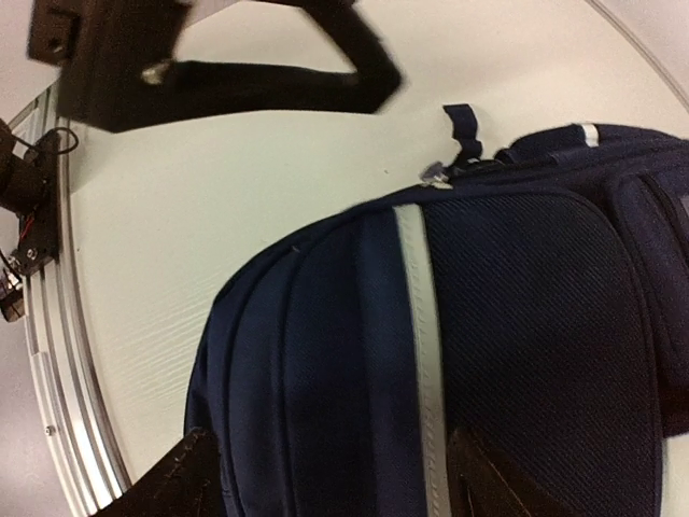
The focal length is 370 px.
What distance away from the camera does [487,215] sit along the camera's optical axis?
14.3 cm

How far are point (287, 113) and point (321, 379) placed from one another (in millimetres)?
280

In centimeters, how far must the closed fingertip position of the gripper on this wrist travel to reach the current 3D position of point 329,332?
5.1

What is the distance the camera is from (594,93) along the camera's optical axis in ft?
0.969

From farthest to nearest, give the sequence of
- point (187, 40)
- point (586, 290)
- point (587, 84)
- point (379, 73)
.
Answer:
point (187, 40), point (587, 84), point (586, 290), point (379, 73)

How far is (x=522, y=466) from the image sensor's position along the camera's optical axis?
6.9 centimetres

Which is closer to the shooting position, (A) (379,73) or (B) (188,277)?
(A) (379,73)

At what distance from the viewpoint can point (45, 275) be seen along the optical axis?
331 mm

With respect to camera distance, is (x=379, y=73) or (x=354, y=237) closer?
(x=379, y=73)

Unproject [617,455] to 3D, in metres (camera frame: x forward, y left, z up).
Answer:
(0.109, -0.117, -0.082)

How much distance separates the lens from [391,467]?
0.123 m

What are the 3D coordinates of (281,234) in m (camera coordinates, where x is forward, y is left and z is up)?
(0.306, 0.046, 0.021)

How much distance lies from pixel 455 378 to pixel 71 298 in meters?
0.374

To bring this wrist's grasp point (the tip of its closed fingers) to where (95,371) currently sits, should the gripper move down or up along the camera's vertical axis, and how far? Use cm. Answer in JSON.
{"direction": "down", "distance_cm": 5.9}

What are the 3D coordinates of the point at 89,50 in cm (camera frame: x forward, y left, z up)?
(6.1, 5.6, 4.7)

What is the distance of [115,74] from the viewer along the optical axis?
0.222 feet

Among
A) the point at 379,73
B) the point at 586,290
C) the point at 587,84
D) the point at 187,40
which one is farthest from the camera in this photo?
the point at 187,40

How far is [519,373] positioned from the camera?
12.6 centimetres

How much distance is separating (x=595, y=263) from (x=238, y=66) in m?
0.153

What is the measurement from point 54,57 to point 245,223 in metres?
0.247

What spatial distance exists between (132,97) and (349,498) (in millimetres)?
149

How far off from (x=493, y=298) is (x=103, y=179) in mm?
413

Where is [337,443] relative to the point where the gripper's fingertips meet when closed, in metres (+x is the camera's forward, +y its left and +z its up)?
(0.034, 0.002, -0.018)

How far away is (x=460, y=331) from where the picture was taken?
133mm

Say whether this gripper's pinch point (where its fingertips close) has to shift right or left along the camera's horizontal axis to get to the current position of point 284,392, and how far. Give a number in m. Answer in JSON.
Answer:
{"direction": "left", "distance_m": 0.022}

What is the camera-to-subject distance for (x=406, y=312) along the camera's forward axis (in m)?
0.136

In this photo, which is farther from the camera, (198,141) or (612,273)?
(198,141)
